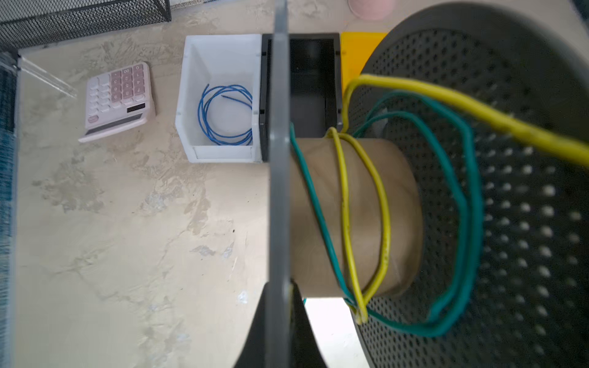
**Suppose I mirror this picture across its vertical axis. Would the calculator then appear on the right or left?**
Right.

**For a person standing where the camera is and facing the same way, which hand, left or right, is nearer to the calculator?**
Left.

